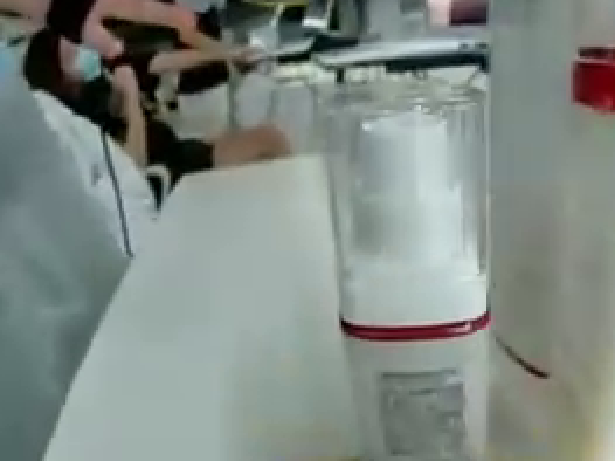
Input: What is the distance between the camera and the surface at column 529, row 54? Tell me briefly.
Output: The camera is 0.118 m from the surface at column 529, row 54.
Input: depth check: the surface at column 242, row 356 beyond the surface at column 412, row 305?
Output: yes
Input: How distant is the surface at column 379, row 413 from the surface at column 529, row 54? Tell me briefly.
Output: It comes to 0.099 m.
